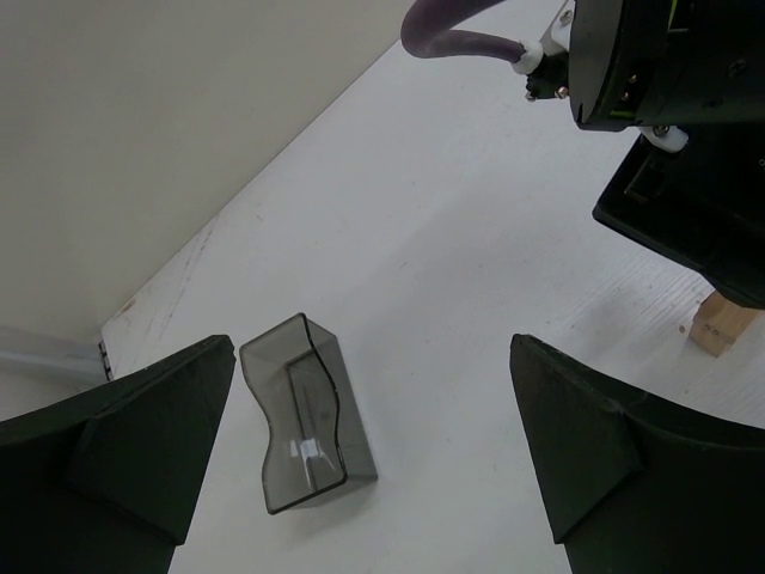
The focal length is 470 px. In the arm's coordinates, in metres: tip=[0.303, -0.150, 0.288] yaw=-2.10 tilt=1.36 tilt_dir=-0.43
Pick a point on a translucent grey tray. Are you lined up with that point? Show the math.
Translucent grey tray: at (317, 460)
Going straight down, the gripper lands at: (530, 447)
Gap right in the image ≈ -0.201 m
Gap up in the image ≈ 0.001 m
Image right, in the arm's axes = (cos(yaw), sin(yaw)) = (cos(-2.10), sin(-2.10)) = (-0.505, -0.863)
Image up, in the arm's axes = (-sin(yaw), cos(yaw)) = (0.863, -0.505)
Move = gap right × image right + gap up × image up = -0.201 × (-0.505, -0.863) + 0.001 × (0.863, -0.505) = (0.102, 0.173) m
Goal = tip + move = (0.303, -0.150) + (0.102, 0.173) = (0.405, 0.023) m
Length of the move = √(0.102² + 0.173²) = 0.201 m
Lined up (within 0.02 m)? 0.201 ≥ 0.02, so no
